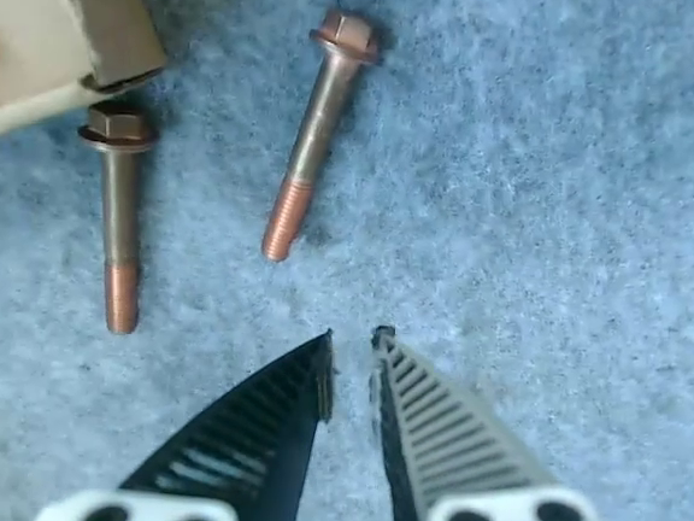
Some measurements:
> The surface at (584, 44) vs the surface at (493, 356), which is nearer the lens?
surface at (584, 44)
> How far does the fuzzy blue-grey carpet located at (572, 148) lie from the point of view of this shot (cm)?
16.3
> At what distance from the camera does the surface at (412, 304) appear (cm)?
18.6
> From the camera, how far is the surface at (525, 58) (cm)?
15.1
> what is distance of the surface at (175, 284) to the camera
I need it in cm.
18.0
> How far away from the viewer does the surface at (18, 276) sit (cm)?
17.8
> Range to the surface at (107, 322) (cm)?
18.1
